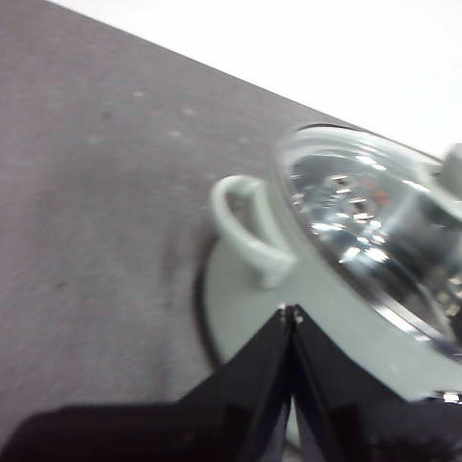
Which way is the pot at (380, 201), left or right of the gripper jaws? right
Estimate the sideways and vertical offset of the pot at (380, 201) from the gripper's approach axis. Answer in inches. 3.3 in to the right, 1.7 in down
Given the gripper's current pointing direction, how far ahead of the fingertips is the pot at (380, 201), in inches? 10.6 in
